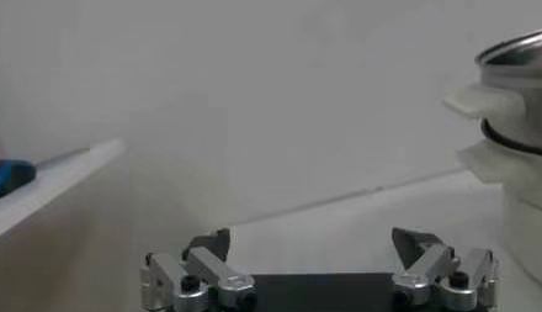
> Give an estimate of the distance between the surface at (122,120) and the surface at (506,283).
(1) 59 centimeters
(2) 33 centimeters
1
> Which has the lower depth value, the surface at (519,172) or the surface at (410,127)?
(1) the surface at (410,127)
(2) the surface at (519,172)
2
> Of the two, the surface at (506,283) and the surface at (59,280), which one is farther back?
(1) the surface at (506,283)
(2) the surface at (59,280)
2
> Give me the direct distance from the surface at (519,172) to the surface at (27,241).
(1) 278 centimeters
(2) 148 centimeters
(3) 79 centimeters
3
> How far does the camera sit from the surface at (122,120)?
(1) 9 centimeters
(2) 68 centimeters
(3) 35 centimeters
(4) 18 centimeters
2
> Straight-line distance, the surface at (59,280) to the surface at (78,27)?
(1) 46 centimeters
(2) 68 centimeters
1
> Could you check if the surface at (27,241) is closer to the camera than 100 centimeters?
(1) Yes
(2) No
1
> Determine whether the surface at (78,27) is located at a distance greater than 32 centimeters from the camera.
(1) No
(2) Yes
2
